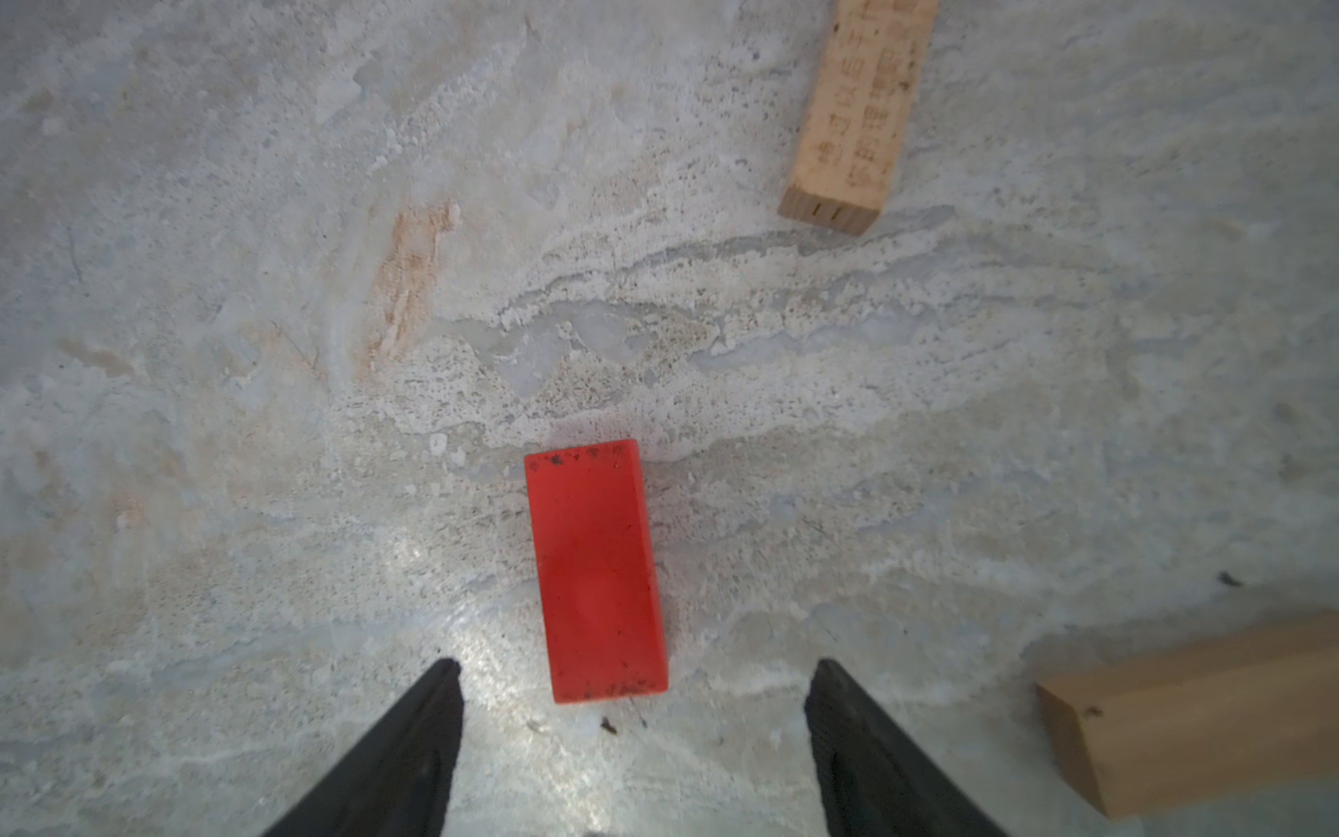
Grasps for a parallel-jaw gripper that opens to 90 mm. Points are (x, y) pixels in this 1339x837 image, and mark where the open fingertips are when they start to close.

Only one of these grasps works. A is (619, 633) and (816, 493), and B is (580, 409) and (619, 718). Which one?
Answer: B

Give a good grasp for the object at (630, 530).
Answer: [[509, 574], [696, 547]]

